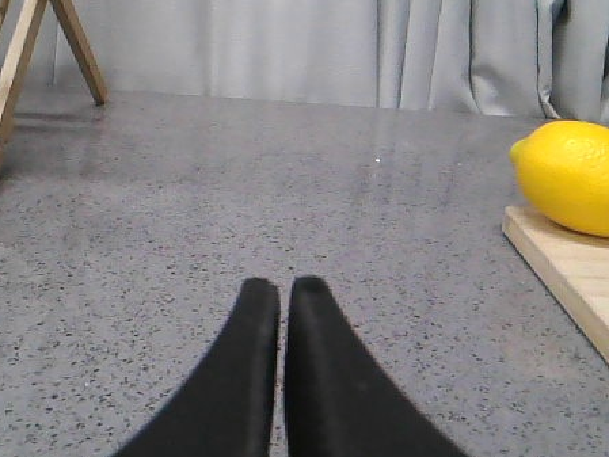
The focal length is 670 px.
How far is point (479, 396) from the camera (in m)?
0.281
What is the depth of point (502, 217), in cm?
47.1
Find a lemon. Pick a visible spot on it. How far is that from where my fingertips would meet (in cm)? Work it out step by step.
Where the fingertips would meet: at (283, 325), depth ~ 11.6 cm
Lemon: at (585, 172), depth ~ 37.7 cm
Ahead = object depth - fingertip depth = 37.7 - 11.6 = 26.1 cm
Right of the fingertips ~ 16.8 cm
Down from the fingertips ~ -1.2 cm
Distance = sqrt(ahead**2 + right**2 + down**2) = sqrt(26.1**2 + 16.8**2 + (-1.2)**2) = 31.1 cm
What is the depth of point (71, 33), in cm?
59.2
